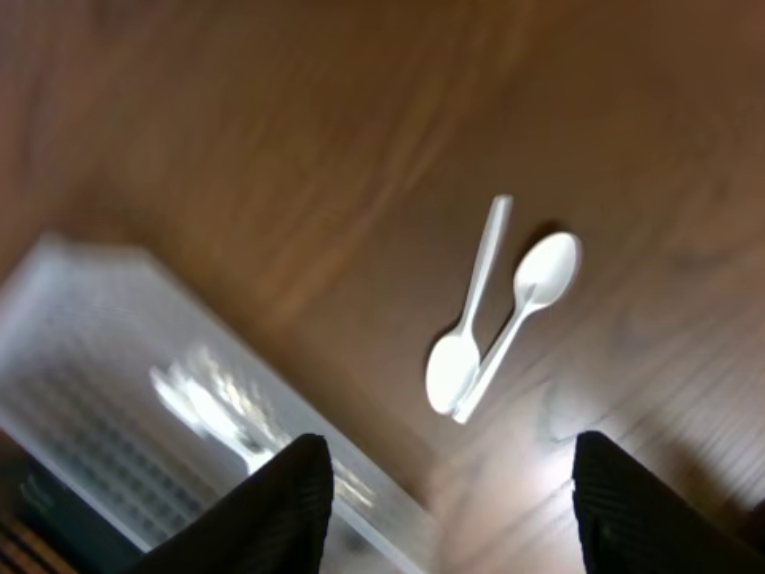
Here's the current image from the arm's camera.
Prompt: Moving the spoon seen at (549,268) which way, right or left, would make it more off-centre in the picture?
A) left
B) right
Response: B) right

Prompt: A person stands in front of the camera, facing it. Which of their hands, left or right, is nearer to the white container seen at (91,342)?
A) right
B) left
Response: A) right

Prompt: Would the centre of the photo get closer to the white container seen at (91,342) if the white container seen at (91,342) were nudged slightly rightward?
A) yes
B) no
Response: A) yes

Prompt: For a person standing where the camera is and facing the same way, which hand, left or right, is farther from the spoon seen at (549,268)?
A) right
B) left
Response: B) left

